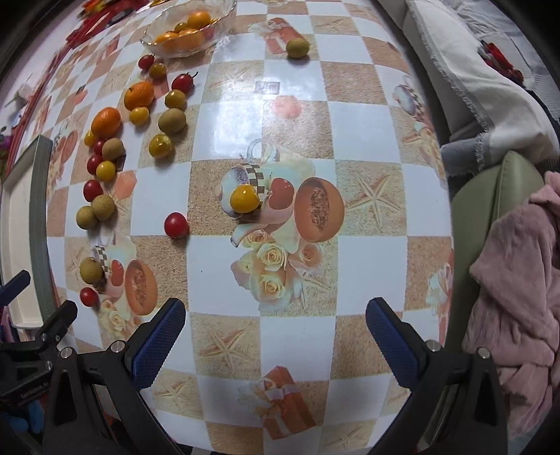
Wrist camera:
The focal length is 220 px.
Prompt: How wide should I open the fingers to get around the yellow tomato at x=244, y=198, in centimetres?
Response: About 2.2 cm.

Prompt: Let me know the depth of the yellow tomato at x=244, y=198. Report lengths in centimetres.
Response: About 15.6 cm.

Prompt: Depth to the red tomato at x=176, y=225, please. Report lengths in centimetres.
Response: About 15.7 cm.

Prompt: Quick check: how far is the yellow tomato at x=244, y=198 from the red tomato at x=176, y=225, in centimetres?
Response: About 5.9 cm.

